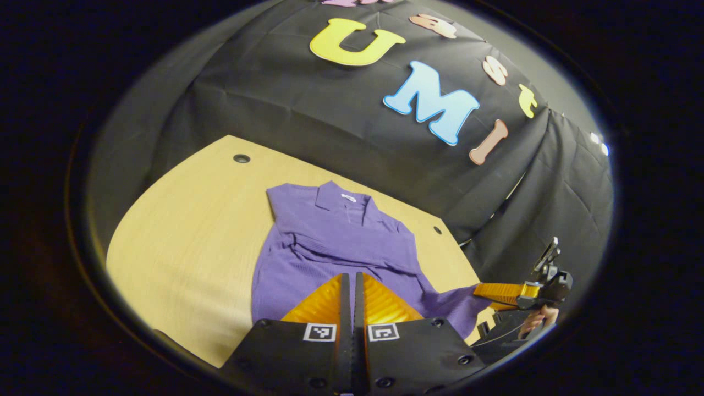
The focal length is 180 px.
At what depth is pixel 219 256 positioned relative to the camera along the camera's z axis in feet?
0.766

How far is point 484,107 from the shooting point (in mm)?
563

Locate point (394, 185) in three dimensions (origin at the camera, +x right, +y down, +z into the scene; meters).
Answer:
(0.202, -0.083, 0.810)

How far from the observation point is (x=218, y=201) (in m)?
0.323

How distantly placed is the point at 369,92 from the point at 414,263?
26.81 inches

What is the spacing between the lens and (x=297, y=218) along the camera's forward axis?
35.8 cm

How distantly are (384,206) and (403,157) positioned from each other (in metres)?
0.259

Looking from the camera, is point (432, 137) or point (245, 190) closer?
point (245, 190)

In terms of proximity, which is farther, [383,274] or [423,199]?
[423,199]

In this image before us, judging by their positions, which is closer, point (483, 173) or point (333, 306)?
point (333, 306)

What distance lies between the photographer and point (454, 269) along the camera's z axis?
55.8 centimetres

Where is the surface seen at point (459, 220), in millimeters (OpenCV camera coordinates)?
(664, 138, 935)

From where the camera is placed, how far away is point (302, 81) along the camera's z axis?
0.519 metres

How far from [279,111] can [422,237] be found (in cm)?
80.9

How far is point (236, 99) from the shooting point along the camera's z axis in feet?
1.704

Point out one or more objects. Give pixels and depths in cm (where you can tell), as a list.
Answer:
- table (181, 242)
- garment (335, 242): 34.8 cm

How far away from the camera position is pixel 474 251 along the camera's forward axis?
899 mm

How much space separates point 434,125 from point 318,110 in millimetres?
488
